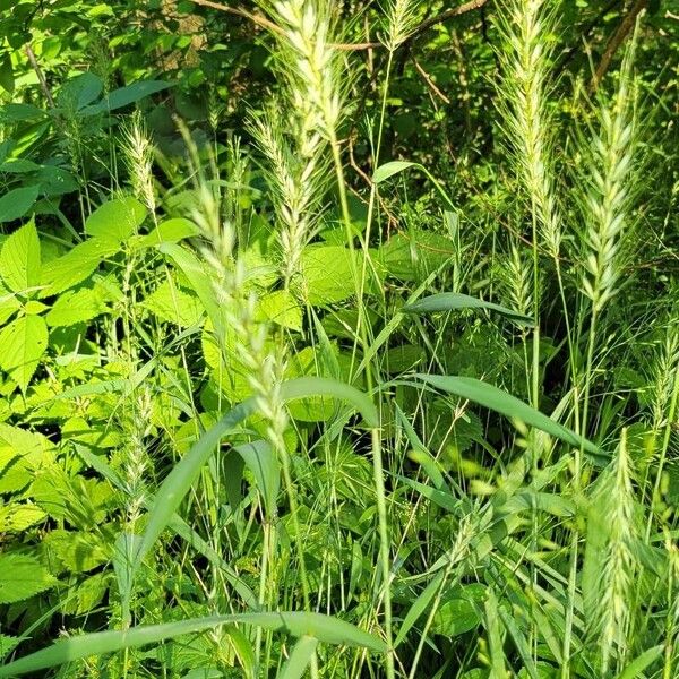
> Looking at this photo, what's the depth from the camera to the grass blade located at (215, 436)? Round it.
approx. 28 inches
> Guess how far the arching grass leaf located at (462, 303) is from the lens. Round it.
approx. 34 inches
